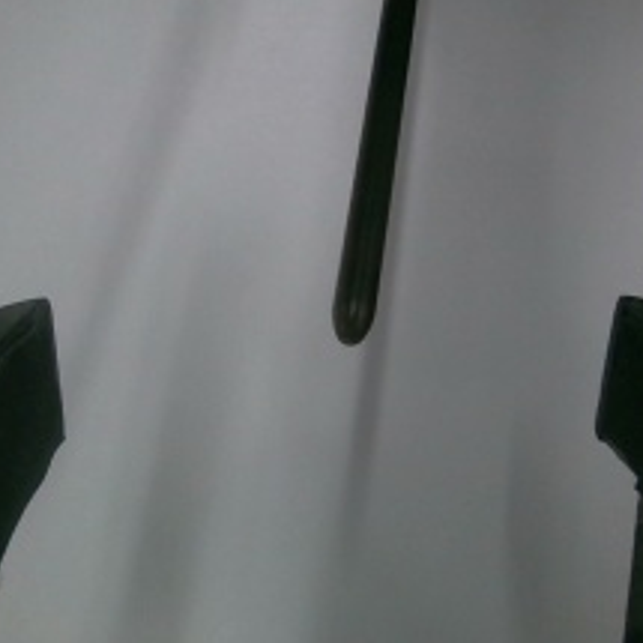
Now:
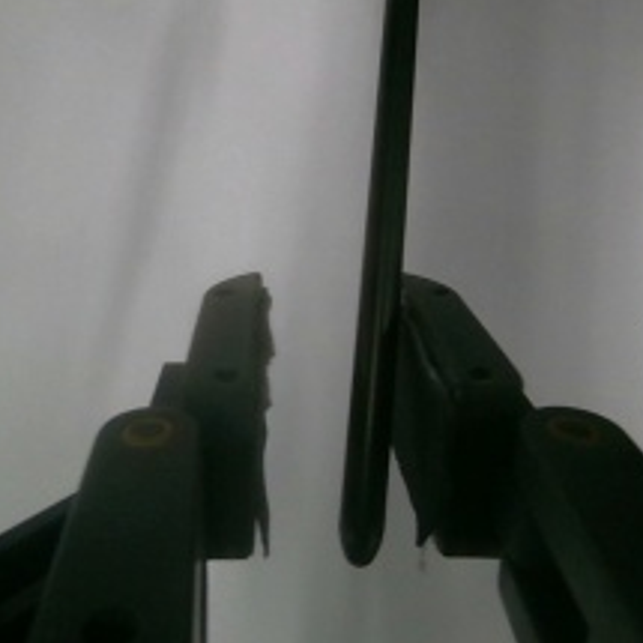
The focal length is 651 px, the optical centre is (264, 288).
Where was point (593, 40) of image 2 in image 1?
[596, 22]
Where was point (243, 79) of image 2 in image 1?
[264, 43]
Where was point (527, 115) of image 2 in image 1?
[532, 87]
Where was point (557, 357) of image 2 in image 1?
[558, 312]
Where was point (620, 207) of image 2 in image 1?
[621, 175]
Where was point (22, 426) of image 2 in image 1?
hidden
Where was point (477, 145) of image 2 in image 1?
[483, 112]
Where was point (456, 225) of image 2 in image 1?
[461, 184]
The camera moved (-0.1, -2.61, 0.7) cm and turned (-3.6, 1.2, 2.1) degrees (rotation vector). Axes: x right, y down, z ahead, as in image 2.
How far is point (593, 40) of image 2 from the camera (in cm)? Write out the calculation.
Match in image 1: (596, 22)
Lens distortion: small
Corrected for the turn = (596, 22) rotated by (3.6, -1.2, -2.1) degrees = (577, -36)
Shift in y = -36 − 40 = -76 px
Pixels from centre = -36 − 288 = -324 px
Depth = (focal length × move down − pixels from centre × move ahead) ÷ shift = (651 × (-2.61) − (-324) × 0.7) ÷ (-76) = (-1699.11 − (-226.8)) ÷ (-76) = -1472.31 ÷ (-76) = 19.4 cm
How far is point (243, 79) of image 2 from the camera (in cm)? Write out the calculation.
Match in image 1: (264, 43)
Lens distortion: small
Corrected for the turn = (264, 43) rotated by (3.6, -1.2, -2.1) degrees = (240, -5)
Shift in y = -5 − 79 = -84 px
Pixels from centre = -5 − 288 = -293 px
Depth = (focal length × move down − pixels from centre × move ahead) ÷ shift = (651 × (-2.61) − (-293) × 0.7) ÷ (-84) = (-1699.11 − (-205.1)) ÷ (-84) = -1494.01 ÷ (-84) = 17.8 cm
